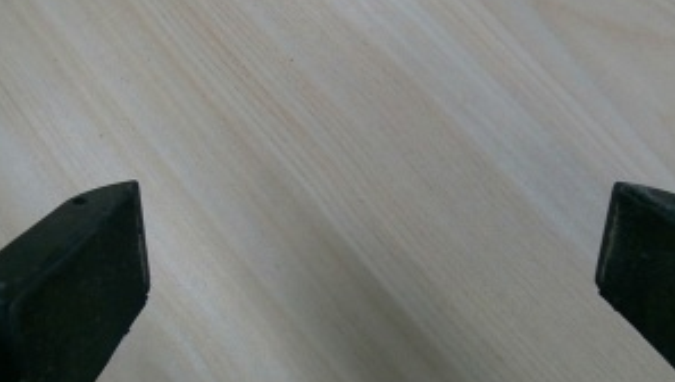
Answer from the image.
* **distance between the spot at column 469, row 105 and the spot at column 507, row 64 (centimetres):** 2.0
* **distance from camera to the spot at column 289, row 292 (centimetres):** 15.4
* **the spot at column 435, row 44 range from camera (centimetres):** 16.7
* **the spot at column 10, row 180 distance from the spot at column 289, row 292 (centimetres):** 10.2
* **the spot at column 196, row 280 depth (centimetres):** 15.6
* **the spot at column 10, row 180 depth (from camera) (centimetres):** 16.4
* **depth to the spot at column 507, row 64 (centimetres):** 16.5
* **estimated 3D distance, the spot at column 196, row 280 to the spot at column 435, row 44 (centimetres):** 11.1
